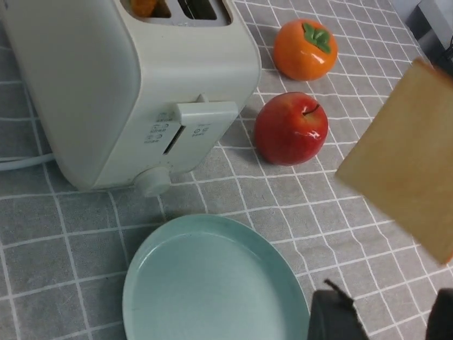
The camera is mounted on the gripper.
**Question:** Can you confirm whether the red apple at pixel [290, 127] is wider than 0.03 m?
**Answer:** yes

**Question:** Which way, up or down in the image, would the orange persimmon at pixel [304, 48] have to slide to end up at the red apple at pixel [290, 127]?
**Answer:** down

